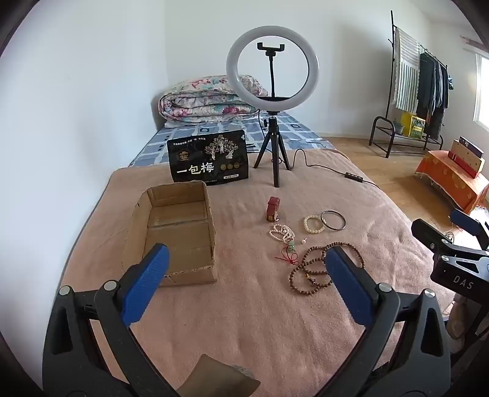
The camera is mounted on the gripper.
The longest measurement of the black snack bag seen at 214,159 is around 236 mm.
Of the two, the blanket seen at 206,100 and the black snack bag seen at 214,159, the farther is the blanket.
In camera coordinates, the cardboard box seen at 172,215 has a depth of 453 mm.
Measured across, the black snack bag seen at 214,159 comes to 152 mm.
